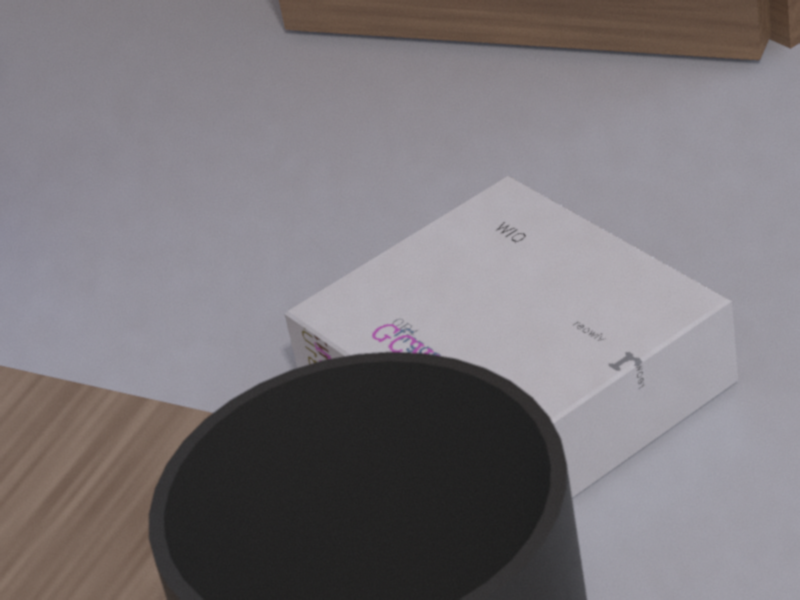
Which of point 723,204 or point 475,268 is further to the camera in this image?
point 723,204

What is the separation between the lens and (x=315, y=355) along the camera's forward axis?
0.560 meters

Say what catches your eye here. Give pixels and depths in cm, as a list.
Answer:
- box [539,320]: 54.3 cm

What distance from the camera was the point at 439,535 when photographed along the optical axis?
46.9cm

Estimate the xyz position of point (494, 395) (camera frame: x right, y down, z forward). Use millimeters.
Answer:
(19, 19, 431)

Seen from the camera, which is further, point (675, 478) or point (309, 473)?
point (675, 478)

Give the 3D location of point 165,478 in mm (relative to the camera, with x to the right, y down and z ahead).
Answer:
(-45, 34, 423)

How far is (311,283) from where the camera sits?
616 millimetres

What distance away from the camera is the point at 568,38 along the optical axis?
2.243ft

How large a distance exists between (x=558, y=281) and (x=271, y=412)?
0.133 meters

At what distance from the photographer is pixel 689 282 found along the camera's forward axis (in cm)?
54.5

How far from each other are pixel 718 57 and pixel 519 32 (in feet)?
0.208

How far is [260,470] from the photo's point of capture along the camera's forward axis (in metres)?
0.448

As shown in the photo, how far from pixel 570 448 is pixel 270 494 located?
97mm

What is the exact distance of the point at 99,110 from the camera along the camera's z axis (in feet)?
2.315

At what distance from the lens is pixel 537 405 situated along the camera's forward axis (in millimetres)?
422

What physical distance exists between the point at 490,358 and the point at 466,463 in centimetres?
8.6

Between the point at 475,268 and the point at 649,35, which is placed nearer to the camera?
the point at 475,268
